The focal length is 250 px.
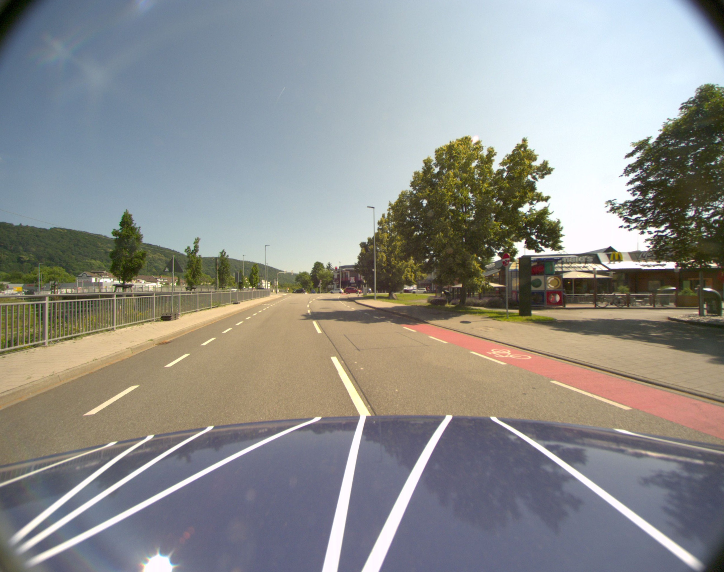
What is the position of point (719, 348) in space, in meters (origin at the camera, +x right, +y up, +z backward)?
(9.48, -1.60, -6.78)

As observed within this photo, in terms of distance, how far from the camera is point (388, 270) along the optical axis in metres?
32.4

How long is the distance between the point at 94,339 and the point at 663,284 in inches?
1753

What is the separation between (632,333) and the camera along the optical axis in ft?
30.3

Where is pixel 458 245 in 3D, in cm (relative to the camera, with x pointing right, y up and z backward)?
(471, 215, -1254)

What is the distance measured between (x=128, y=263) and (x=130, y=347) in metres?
7.48

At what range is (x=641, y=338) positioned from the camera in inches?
324

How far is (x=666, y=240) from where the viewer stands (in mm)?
12257

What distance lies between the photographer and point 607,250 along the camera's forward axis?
28.2 metres

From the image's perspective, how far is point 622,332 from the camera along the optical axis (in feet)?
30.8

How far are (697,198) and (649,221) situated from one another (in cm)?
166

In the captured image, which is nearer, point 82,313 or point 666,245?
point 82,313

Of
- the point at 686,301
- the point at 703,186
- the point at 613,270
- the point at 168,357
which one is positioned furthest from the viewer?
the point at 613,270

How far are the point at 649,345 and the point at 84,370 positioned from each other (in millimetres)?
13845

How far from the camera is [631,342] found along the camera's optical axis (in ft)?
24.4

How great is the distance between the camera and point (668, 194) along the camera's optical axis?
31.3 ft

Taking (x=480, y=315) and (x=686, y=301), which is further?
(x=686, y=301)

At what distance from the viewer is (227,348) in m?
7.18

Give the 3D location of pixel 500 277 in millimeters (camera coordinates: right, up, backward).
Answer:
(16906, 1363, -31422)

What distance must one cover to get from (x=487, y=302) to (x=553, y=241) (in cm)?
1018

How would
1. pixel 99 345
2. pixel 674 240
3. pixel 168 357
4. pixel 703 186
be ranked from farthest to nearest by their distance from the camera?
pixel 674 240, pixel 703 186, pixel 99 345, pixel 168 357

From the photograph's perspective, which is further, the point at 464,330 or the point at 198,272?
the point at 198,272

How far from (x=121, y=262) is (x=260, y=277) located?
28.4 metres
